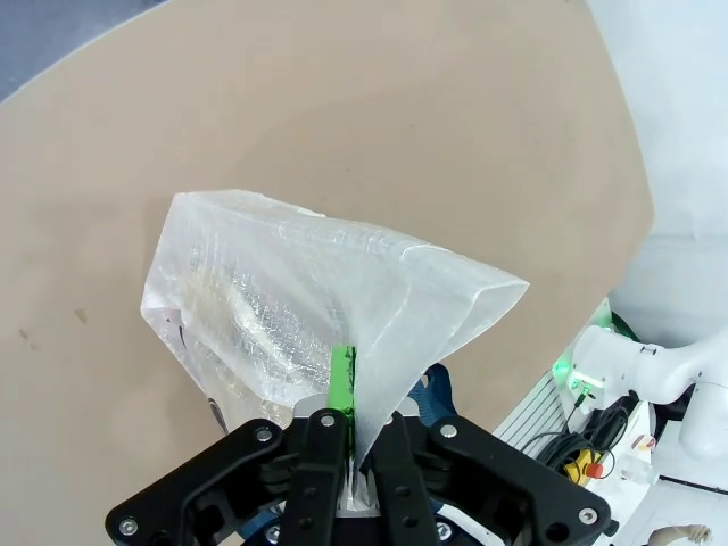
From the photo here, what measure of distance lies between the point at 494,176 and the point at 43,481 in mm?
563

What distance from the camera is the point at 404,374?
117mm

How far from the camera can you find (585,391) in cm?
74.9

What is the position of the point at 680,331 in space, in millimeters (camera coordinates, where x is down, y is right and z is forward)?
(202, 1201, 1222)

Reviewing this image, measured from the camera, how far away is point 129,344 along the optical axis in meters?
0.295

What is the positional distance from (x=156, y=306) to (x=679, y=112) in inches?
43.75

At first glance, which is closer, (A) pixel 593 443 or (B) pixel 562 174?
(B) pixel 562 174

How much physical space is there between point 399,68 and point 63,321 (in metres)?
0.378

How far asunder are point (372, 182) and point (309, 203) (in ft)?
0.209

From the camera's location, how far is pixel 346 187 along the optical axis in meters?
0.362

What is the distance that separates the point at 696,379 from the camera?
53.6 centimetres

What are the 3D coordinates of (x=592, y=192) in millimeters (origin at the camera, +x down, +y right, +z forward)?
(-127, 341, 540)

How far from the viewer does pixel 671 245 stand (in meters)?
1.028

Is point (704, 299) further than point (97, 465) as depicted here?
Yes

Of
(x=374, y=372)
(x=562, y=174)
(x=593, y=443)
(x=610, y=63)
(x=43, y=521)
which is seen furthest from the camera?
(x=593, y=443)

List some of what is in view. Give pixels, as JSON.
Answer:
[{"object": "bag", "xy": [308, 290]}]

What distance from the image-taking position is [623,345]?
68.0cm

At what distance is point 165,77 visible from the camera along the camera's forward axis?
27.6cm
